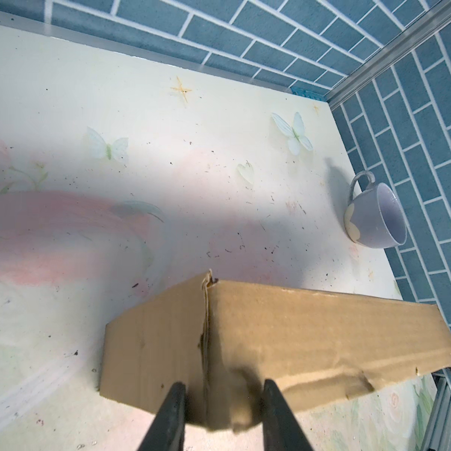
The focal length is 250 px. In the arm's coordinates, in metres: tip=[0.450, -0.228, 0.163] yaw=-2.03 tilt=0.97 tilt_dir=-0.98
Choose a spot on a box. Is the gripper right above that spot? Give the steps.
Box: at (220, 335)
Where the gripper would land: (219, 393)
Offset right in the picture: about -0.009 m
Offset up in the picture: about 0.018 m
Picture right, in the arm's axes = (cos(yaw), sin(yaw)) = (cos(-2.03), sin(-2.03)) = (-0.443, -0.896)
Picture up, in the arm's axes = (-sin(yaw), cos(yaw)) = (0.896, -0.443)
Move = offset right * picture right + offset up * picture up = -0.009 * (-0.443, -0.896) + 0.018 * (0.896, -0.443) = (0.020, 0.000) m
Goal = tip + move = (0.450, -0.228) + (0.020, 0.000) = (0.470, -0.228) m
Distance to move = sqrt(0.020^2 + 0.000^2) = 0.02000 m
Lined up (within 0.02 m)? 0.02000 >= 0.02, so no
